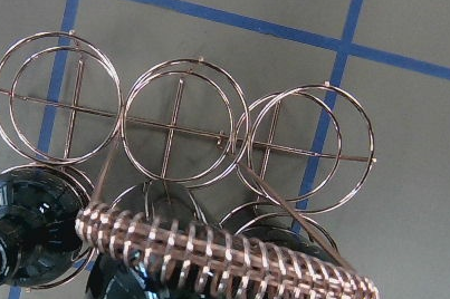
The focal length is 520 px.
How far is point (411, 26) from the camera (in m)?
0.450
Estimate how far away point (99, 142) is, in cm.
46.0
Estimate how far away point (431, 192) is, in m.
0.473
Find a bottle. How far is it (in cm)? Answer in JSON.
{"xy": [18, 240], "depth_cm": 22.6}
